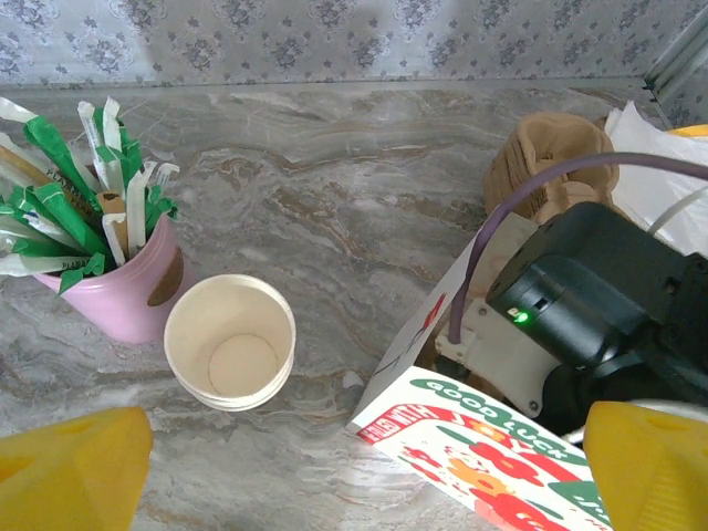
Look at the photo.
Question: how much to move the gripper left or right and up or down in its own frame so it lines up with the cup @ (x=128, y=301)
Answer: left by 19.1 cm, down by 10.5 cm

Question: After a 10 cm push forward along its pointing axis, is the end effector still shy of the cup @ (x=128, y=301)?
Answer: yes

